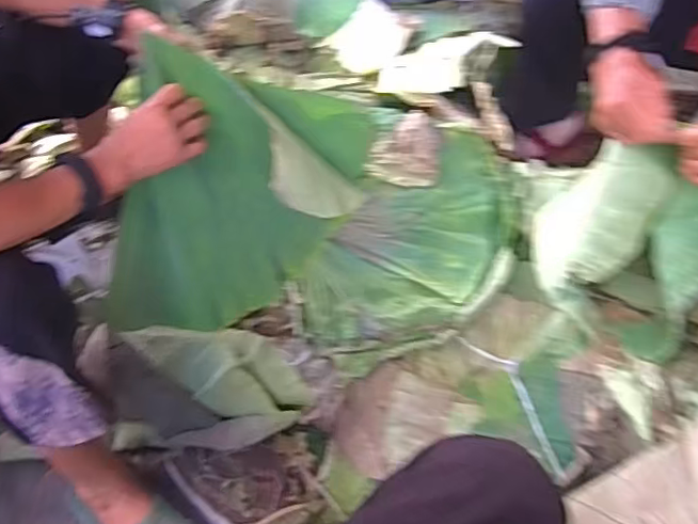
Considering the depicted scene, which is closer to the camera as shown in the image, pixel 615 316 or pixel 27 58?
pixel 27 58

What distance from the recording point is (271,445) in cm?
90.7

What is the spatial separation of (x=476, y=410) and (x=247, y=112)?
510 millimetres

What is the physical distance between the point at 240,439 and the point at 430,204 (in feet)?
1.617

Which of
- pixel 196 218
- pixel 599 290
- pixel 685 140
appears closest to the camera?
pixel 196 218

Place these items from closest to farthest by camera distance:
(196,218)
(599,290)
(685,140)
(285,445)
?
1. (196,218)
2. (685,140)
3. (285,445)
4. (599,290)

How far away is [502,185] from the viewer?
109.9cm

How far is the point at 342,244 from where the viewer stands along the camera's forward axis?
1.034m

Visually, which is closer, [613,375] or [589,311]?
[613,375]

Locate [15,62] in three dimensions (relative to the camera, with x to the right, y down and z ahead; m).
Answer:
(-0.480, -0.286, 0.804)

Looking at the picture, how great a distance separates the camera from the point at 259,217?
0.774 metres

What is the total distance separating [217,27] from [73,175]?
81.9cm

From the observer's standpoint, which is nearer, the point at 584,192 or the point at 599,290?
the point at 584,192

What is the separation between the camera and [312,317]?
1002mm

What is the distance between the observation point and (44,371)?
56.7 cm

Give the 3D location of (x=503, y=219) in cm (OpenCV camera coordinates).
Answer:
(23.6, -7.5, 107.1)

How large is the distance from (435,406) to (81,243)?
64.0 centimetres

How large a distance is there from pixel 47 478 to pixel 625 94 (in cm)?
90.4

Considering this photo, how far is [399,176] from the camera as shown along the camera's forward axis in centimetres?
108.0

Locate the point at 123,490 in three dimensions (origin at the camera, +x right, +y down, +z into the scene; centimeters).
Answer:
(-29.0, 28.9, 80.1)

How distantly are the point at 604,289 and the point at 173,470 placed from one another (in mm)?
672

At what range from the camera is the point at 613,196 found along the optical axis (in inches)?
35.45

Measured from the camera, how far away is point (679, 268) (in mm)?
852
